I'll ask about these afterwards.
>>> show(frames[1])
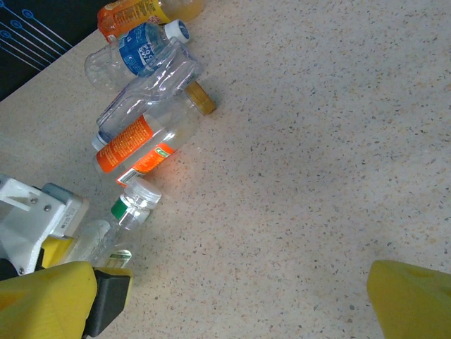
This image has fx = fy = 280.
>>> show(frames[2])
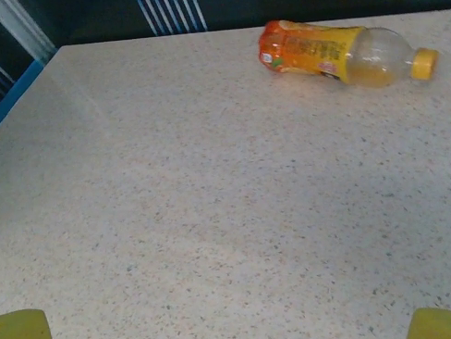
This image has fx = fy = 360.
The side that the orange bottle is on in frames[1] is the left.
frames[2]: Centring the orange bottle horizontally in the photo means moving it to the left.
